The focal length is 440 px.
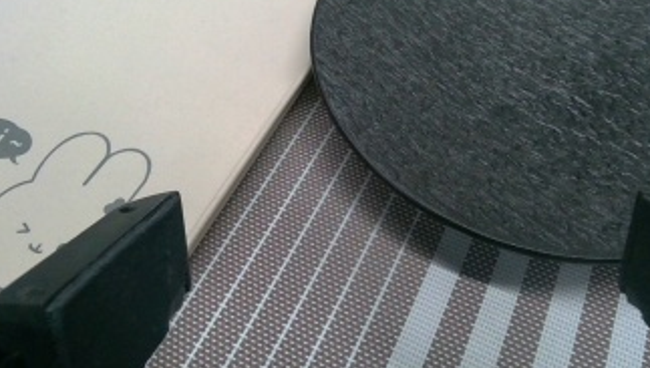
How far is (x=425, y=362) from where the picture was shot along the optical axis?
0.154m

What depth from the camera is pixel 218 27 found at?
9.17 inches

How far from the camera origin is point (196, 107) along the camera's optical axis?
0.211m

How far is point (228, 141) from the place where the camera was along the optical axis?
201 mm

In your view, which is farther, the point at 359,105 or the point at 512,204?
the point at 359,105

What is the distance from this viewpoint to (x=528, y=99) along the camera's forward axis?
0.184m

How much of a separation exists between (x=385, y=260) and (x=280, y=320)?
4.6cm

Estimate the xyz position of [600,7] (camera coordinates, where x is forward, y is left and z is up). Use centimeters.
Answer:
(20.4, -13.6, 8.8)

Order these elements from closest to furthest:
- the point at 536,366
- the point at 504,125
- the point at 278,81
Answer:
the point at 536,366
the point at 504,125
the point at 278,81

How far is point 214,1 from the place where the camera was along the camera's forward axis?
24.2 cm

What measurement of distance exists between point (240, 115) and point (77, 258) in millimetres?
146

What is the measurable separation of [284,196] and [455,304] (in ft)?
0.267

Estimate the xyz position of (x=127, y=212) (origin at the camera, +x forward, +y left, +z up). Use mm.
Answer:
(82, 35, -5)

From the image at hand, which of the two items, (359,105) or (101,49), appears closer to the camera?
(359,105)

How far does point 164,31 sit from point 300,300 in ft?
0.522

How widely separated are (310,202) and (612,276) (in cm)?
12.3

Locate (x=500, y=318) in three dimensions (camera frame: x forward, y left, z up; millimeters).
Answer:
(159, -65, -50)

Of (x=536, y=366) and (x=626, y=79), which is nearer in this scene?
(x=536, y=366)

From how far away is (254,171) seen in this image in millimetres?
194

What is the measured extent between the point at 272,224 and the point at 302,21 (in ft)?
0.373

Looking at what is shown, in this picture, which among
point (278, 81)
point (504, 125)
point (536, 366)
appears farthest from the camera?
point (278, 81)

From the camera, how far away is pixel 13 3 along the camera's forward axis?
250 millimetres

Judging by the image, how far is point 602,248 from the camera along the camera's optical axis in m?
0.145
